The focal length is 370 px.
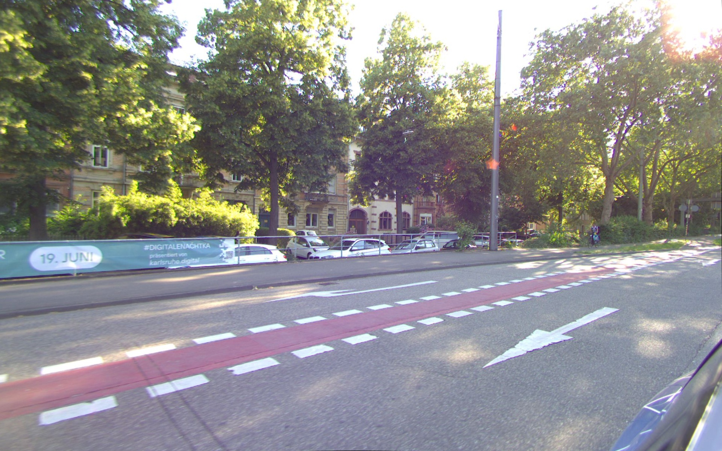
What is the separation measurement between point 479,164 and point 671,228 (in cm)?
2660

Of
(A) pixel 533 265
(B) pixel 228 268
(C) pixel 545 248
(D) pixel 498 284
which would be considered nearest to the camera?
(D) pixel 498 284

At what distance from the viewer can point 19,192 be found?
1410 centimetres

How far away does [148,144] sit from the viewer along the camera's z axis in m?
14.3

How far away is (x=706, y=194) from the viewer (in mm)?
52844

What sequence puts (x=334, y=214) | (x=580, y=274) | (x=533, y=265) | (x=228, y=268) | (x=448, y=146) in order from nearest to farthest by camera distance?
1. (x=228, y=268)
2. (x=580, y=274)
3. (x=533, y=265)
4. (x=448, y=146)
5. (x=334, y=214)

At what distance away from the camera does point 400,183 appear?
26100 mm

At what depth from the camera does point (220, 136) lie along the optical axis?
1712 cm

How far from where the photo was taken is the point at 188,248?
33.9 feet

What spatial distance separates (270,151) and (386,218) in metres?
28.0

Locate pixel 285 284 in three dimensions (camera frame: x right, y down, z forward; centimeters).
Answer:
(-173, 148, 911)

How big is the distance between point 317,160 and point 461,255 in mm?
8426

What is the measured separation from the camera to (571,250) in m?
19.6

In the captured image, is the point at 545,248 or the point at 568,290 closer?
the point at 568,290

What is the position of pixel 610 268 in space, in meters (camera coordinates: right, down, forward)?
(8.58, 1.55, 12.57)

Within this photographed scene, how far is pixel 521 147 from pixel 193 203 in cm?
2700

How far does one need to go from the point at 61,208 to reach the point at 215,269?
72.5 feet

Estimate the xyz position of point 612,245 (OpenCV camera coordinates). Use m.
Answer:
(16.40, 1.51, 23.84)

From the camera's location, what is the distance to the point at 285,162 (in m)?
24.1

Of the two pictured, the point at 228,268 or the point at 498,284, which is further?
the point at 228,268

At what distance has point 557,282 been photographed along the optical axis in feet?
31.5

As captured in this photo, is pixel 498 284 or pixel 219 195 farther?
pixel 219 195

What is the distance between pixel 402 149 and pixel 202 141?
13374 mm
